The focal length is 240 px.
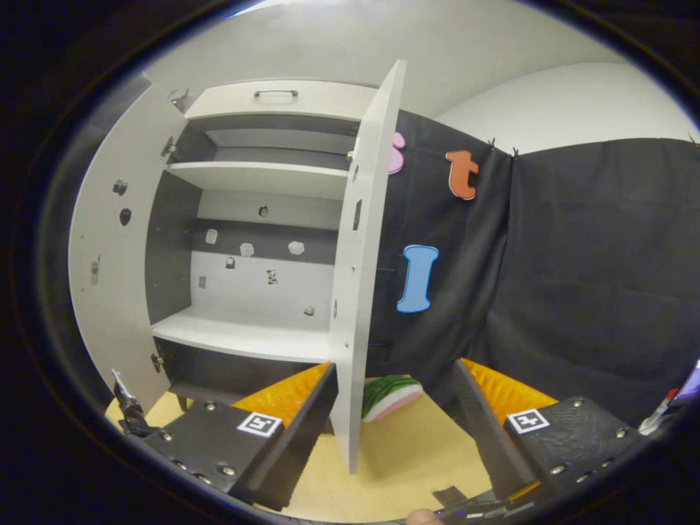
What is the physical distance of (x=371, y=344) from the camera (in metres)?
0.825

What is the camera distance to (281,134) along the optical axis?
51.1cm

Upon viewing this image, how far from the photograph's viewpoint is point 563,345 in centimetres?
52.0

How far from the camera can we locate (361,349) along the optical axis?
20.8cm

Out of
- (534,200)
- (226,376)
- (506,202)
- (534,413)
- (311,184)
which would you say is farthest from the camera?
(506,202)

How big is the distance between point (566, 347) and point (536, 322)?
18.1cm

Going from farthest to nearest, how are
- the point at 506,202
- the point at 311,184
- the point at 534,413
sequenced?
the point at 506,202 → the point at 311,184 → the point at 534,413

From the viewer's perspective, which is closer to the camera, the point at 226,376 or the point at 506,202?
the point at 226,376

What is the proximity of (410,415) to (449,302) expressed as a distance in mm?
526

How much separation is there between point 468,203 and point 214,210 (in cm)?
95.5

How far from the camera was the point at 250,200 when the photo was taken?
0.639 metres

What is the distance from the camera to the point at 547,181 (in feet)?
2.290

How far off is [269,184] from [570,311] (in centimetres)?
105.2

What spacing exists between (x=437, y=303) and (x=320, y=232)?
55.0 centimetres

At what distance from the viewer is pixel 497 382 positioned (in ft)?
0.300

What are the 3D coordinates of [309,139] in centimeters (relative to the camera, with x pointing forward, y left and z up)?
(54.4, 12.3, 36.9)

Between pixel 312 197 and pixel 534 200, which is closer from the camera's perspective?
pixel 312 197

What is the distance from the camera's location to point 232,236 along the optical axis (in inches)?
25.12

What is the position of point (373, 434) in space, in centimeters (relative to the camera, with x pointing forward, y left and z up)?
(52.2, -3.9, -58.5)

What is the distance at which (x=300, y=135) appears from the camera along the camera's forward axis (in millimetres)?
514

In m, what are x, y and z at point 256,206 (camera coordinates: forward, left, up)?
(0.645, 0.285, 0.186)

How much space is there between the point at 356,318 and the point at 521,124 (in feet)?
5.491

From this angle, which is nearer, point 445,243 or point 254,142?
point 254,142
